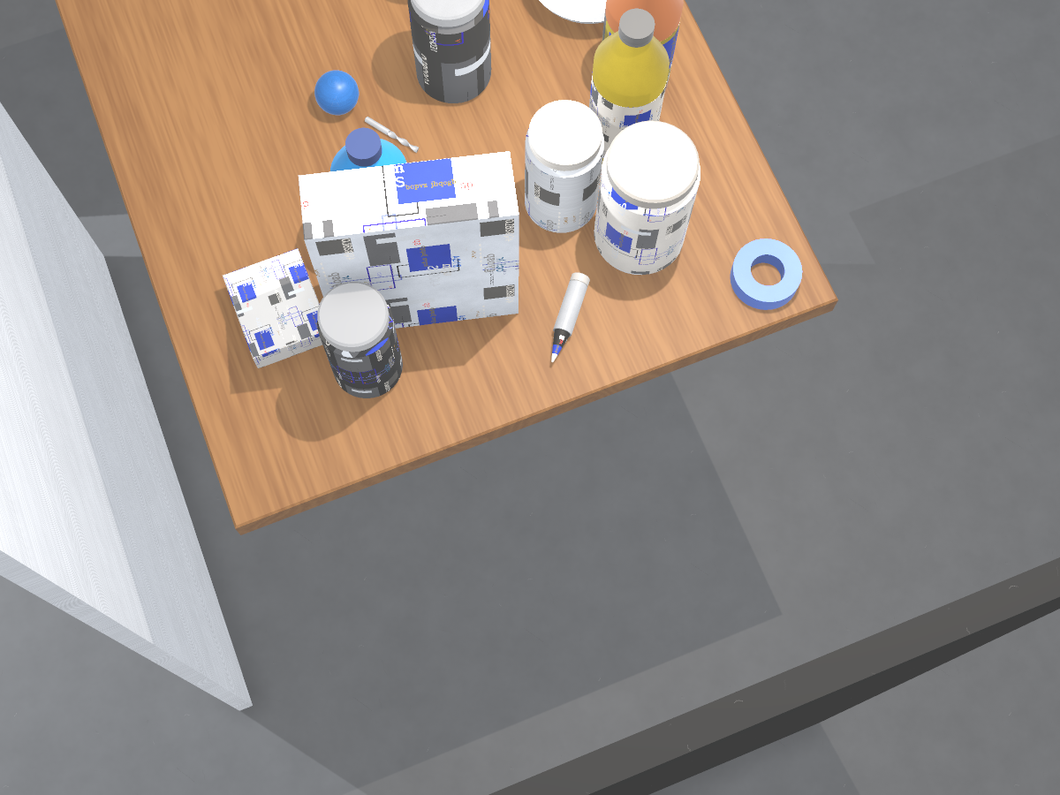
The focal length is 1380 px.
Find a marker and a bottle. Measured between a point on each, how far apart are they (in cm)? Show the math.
Marker: pixel (569, 311), depth ≈ 127.4 cm
Bottle: pixel (629, 76), depth ≈ 119.8 cm
Difference in the image plane ≈ 20.6 cm
Depth difference = 127.4 - 119.8 = 7.6 cm
Total distance = sqrt(difference in the image plane^2 + depth difference^2) = sqrt(20.6^2 + 7.6^2) = 22.0 cm
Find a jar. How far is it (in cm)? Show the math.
Location: (359, 339)
Edges: (324, 348), (395, 331)
Span in the image = sqrt((395 - 324)^2 + (348 - 331)^2) = 73 px
Physical span ≈ 6.1 cm
Distance = focal length * physical span / span in the image = 1380 * 6.1 / 73 = 115.3 cm
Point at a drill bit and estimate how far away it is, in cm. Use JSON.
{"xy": [389, 133], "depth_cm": 134.7}
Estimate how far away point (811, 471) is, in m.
2.117
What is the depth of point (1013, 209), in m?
2.265
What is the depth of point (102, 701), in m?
1.994
